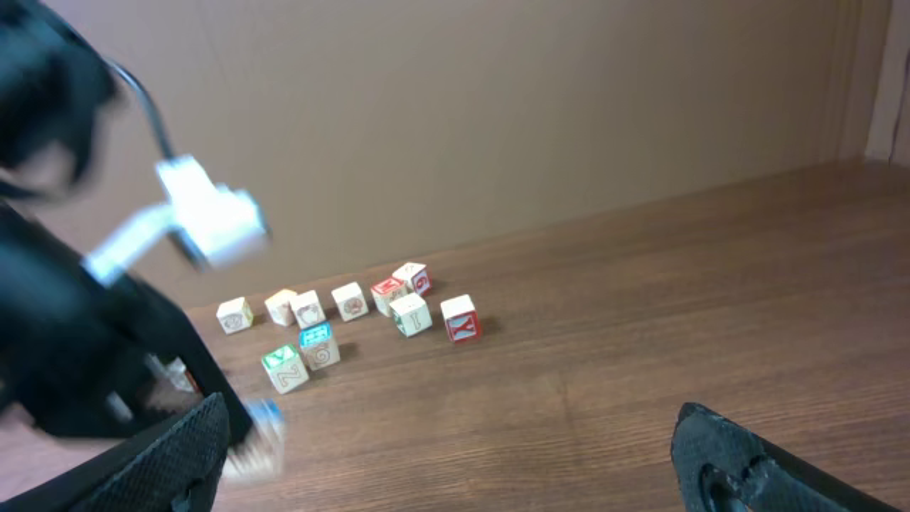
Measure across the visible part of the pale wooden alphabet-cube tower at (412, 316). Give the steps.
Real size ≈ 3.7 cm
Edge pixels: (404, 297), (419, 331)
Size in the image = √((419 - 404)² + (331 - 297)²) = 37 px
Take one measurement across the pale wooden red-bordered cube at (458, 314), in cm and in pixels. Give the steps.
Real size ≈ 4.1 cm
Edge pixels: (454, 299), (467, 340)
Size in the image = √((467 - 454)² + (340 - 299)²) = 43 px
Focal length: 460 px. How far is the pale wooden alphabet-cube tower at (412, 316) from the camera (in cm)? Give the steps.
Depth = focal length × real size / size in the image = 460 × 3.7 / 37 = 46.0 cm
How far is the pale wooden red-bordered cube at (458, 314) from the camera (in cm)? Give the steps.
Depth = focal length × real size / size in the image = 460 × 4.1 / 43 = 43.9 cm
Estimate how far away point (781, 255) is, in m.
0.440
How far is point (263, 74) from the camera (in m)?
0.544
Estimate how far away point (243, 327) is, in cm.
56.4
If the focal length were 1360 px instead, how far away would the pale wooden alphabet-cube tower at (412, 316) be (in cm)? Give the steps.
Depth = focal length × real size / size in the image = 1360 × 3.7 / 37 = 136.0 cm
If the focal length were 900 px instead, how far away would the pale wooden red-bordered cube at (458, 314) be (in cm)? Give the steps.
Depth = focal length × real size / size in the image = 900 × 4.1 / 43 = 85.8 cm
